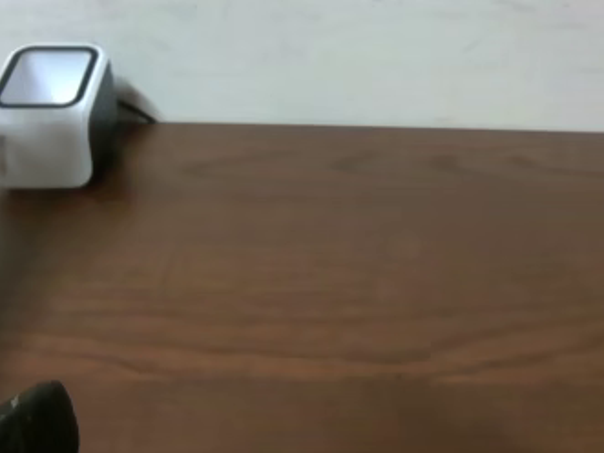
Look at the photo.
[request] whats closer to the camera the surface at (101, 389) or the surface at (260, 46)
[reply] surface at (101, 389)
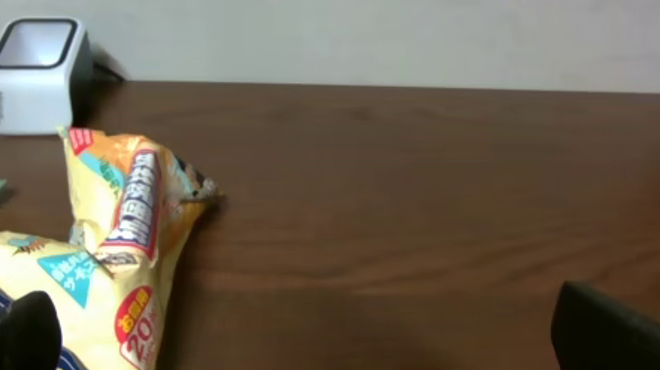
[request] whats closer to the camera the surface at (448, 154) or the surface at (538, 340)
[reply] surface at (538, 340)
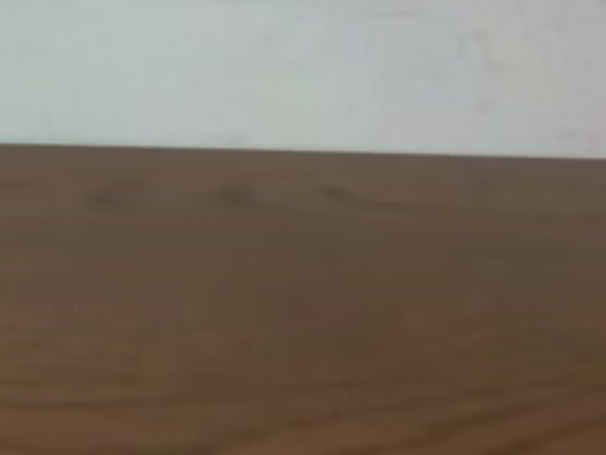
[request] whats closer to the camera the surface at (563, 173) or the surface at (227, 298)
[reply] surface at (227, 298)
